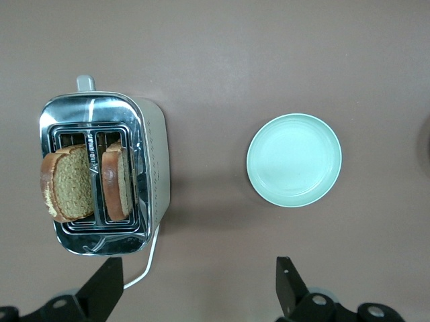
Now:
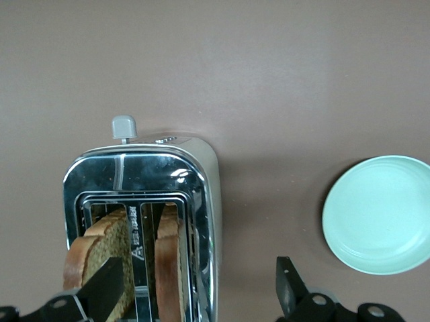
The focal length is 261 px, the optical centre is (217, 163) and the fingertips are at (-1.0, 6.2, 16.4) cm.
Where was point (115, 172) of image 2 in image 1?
[77, 109]
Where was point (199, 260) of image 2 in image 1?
[137, 172]
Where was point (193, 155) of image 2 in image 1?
[133, 100]
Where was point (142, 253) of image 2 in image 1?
[97, 169]
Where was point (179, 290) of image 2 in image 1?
[120, 186]
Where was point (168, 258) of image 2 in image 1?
[111, 161]
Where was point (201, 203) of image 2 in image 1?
[137, 131]
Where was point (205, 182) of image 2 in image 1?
[140, 117]
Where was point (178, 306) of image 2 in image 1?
[119, 199]
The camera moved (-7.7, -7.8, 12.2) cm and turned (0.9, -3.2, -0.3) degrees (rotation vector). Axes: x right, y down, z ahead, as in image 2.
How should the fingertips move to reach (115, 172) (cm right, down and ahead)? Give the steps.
In image 1: (77, 109)
Lens distortion: small
Without the rotation = (77, 109) rotated by (-0.9, 3.2, 0.3) degrees = (96, 114)
Parallax in y = 114 - 172 = -58 px
Pixels from centre = 114 - 163 = -49 px
Depth = (focal length × move down - pixels from centre × move ahead) / parallax = (261 × (-7.8) - (-49) × 12.2) / (-58) = (-2035.8 - (-597.8)) / (-58) = -1438 / (-58) = 24.8 cm
Right of the camera = (x - centre x) × depth / focal length = (115 - 217) × 24.8 / 261 = -9.7 cm
Down from the camera = (y - centre y) × depth / focal length = (172 - 163) × 24.8 / 261 = 0.9 cm
Offset = (right, down, depth) - fingertips = (-9.7, 0.9, 24.8) - (-1.0, 6.2, 16.4) = (-8.7, -5.3, 8.4) cm
Between the fingers? no
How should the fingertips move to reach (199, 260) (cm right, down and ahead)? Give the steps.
In image 1: (137, 172)
Lens distortion: small
Without the rotation = (137, 172) rotated by (-0.9, 3.2, 0.3) degrees = (153, 176)
Parallax in y = 176 - 260 = -84 px
Pixels from centre = 176 - 163 = 13 px
Depth = (focal length × move down - pixels from centre × move ahead) / parallax = (261 × (-7.8) - 13 × 12.2) / (-84) = (-2035.8 - 158.6) / (-84) = -2194.4 / (-84) = 26.1 cm
Right of the camera = (x - centre x) × depth / focal length = (199 - 217) × 26.1 / 261 = -1.8 cm
Down from the camera = (y - centre y) × depth / focal length = (260 - 163) × 26.1 / 261 = 9.7 cm
Offset = (right, down, depth) - fingertips = (-1.8, 9.7, 26.1) - (-1.0, 6.2, 16.4) = (-0.8, 3.5, 9.7) cm
Between the fingers? no
